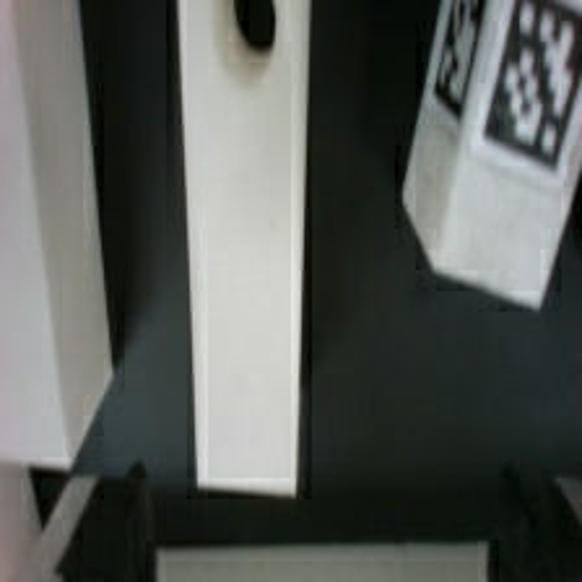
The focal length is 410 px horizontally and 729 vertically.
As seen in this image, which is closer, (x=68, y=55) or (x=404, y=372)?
(x=68, y=55)

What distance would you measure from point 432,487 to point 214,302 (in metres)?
0.10

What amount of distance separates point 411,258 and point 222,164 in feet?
0.23

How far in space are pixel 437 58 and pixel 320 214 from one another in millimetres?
44

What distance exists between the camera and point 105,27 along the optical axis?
0.12 m

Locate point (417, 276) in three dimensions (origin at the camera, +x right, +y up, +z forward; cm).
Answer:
(4.2, 0.2, 14.1)

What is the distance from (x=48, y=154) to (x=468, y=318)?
134mm

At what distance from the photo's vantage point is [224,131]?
3.96 inches

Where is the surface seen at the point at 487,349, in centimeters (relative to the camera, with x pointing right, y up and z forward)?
(6.8, -1.3, 14.6)

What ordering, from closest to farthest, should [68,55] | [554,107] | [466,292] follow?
[554,107] < [68,55] < [466,292]

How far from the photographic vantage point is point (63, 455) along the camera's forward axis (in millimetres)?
123

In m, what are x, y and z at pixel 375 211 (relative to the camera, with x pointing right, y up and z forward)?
(0.027, 0.014, 0.136)

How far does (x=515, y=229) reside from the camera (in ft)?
0.34

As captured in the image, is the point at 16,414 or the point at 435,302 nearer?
the point at 16,414

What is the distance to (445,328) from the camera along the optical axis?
0.474 feet

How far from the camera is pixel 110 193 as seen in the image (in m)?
0.14

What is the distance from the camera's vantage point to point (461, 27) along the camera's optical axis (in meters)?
0.11

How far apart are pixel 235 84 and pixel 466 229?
61 millimetres

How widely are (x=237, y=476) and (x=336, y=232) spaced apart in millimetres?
55

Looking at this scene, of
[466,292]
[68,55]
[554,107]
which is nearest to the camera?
[554,107]

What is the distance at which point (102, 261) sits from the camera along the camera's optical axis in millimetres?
143

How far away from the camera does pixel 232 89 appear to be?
98mm

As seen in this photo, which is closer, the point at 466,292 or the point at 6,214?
the point at 6,214
